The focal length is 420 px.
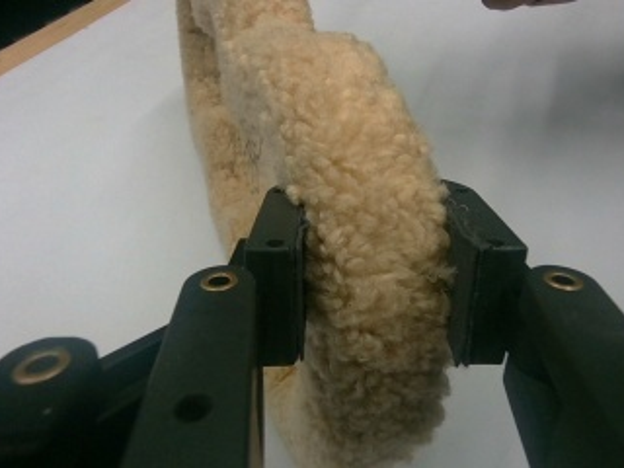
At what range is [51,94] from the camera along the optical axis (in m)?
0.365

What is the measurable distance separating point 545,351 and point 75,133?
1.127 ft

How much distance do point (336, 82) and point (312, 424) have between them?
87 mm

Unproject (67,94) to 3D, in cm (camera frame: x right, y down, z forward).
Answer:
(-20.2, -11.5, 36.3)

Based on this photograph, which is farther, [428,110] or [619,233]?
[428,110]

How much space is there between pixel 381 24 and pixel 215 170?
0.269 meters

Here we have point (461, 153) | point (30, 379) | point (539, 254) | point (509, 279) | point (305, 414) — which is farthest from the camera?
point (461, 153)

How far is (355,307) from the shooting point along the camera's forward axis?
89 mm

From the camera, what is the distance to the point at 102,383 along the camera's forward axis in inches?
2.59

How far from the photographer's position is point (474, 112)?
0.291 meters

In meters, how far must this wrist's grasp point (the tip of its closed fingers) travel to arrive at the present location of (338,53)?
0.049

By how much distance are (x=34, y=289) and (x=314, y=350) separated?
0.636 ft

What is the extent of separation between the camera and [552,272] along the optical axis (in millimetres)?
77

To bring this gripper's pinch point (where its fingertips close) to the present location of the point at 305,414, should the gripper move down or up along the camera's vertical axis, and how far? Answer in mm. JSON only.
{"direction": "down", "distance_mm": 52}

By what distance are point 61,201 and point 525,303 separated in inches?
10.90

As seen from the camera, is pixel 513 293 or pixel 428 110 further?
pixel 428 110

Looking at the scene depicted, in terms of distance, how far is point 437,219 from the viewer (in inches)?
3.64

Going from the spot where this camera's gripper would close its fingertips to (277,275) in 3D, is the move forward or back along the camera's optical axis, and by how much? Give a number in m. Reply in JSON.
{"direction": "back", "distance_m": 0.024}

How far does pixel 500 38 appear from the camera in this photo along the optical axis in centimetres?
36.0

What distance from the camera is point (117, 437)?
6.5 cm

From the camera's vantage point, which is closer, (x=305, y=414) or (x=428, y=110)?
(x=305, y=414)

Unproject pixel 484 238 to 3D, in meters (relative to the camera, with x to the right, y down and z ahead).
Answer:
(0.034, 0.001, 0.082)

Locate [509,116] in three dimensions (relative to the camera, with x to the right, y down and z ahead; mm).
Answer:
(138, -82, 285)

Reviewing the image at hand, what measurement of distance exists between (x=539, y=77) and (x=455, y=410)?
10.65 inches

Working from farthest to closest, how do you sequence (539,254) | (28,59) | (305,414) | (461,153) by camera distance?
1. (28,59)
2. (461,153)
3. (539,254)
4. (305,414)

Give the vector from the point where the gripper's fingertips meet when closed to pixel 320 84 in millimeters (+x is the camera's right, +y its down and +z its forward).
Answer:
(-10, -34, 3)

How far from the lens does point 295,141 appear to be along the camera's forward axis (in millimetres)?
102
